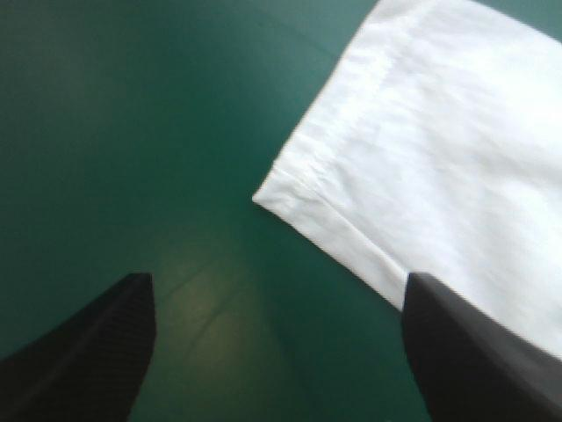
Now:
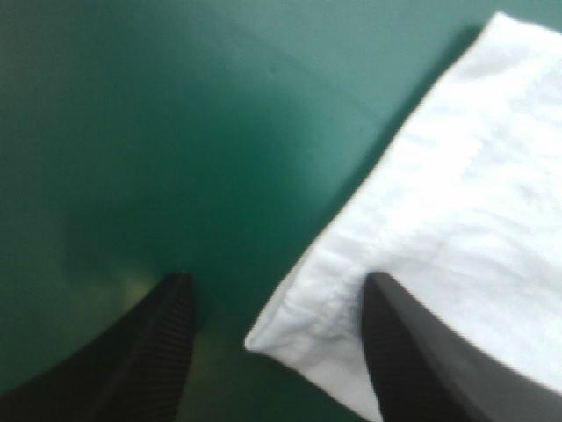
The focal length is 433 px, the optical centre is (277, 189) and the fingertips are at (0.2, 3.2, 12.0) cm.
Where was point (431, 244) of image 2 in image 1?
[371, 128]
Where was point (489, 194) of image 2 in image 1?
[404, 93]
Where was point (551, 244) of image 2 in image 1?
[447, 126]
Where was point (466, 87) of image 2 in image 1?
[382, 25]
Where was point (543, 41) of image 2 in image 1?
out of view
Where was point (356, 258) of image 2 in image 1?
[321, 139]
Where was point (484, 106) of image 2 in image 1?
[395, 36]
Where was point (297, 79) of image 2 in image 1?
[277, 28]
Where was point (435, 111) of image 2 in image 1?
[364, 41]
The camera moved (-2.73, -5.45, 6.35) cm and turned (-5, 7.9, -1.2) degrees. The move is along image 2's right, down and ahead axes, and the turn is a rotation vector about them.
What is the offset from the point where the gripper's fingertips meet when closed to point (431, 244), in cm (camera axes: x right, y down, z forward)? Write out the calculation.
Match in image 1: (371, 128)
Lens distortion: small
With the camera's turn undone = (371, 128) rotated by (5, -7.9, 1.2) degrees = (313, 92)
Shift in y = 92 - 244 = -152 px
Pixels from centre = 92 - 189 = -97 px
Depth = (focal length · move down - pixels from centre · move ahead) / shift = (433 · (-5.45) - (-97) · 6.35) / (-152) = (-2359.85 - (-615.95)) / (-152) = -1743.9 / (-152) = 11.5 cm
Right of the camera = (x - centre x) · depth / focal length = (431 - 277) · 11.5 / 433 = 4.1 cm
Down from the camera = (y - centre y) · depth / focal length = (244 - 189) · 11.5 / 433 = 1.5 cm
From the fingertips = (right, down, depth) - fingertips = (4.1, 1.5, 11.5) - (0.2, 3.2, 12.0) = (3.9, -1.7, -0.5) cm
Would closing now pinch that exact spot? maybe
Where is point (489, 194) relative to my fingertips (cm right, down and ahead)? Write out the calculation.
Match in image 1: (404, 93)
Lens distortion: small
With the camera's turn undone = (404, 93) rotated by (5, -7.9, 1.2) degrees = (346, 58)
Shift in x = 346 - 489 = -143 px
Pixels from centre = 346 - 277 = 69 px
Depth = (focal length · move right - pixels from centre · move ahead) / shift = (433 · (-2.73) - 69 · 6.35) / (-143) = (-1182.09 - 438.15) / (-143) = -1620.24 / (-143) = 11.3 cm
Right of the camera = (x - centre x) · depth / focal length = (489 - 277) · 11.3 / 433 = 5.5 cm
Down from the camera = (y - centre y) · depth / focal length = (194 - 189) · 11.3 / 433 = 0.1 cm
From the fingertips = (right, down, depth) - fingertips = (5.5, 0.1, 11.3) - (0.2, 3.2, 12.0) = (5.3, -3.1, -0.7) cm
Would closing now pinch that exact spot? no
